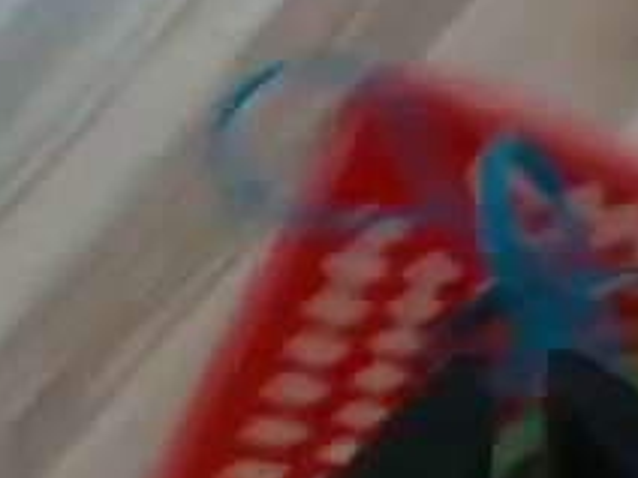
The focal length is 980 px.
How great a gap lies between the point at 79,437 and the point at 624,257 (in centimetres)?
11.6

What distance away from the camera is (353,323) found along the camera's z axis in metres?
0.175

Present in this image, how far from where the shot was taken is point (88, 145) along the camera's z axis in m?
0.225

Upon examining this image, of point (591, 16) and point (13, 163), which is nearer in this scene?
point (591, 16)

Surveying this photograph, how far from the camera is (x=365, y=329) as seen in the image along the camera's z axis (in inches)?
6.84

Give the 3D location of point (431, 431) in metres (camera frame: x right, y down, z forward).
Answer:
(0.010, 0.016, 0.083)

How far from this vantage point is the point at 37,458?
21.0 cm

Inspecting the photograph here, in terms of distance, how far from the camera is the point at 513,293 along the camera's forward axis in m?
0.166

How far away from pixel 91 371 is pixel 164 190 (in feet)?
0.134

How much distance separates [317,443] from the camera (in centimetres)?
17.2

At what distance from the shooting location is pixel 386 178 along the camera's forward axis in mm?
180

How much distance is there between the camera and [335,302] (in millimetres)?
178

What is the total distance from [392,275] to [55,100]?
10.0 cm

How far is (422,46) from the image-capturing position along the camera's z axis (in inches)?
8.09

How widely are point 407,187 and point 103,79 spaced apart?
8.7 centimetres

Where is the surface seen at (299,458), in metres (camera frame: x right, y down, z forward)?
(-0.003, 0.039, 0.173)

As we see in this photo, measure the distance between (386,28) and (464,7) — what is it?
1.7 centimetres

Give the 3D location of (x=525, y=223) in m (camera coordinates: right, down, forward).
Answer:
(0.036, -0.003, 0.167)

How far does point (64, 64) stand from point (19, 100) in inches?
0.53
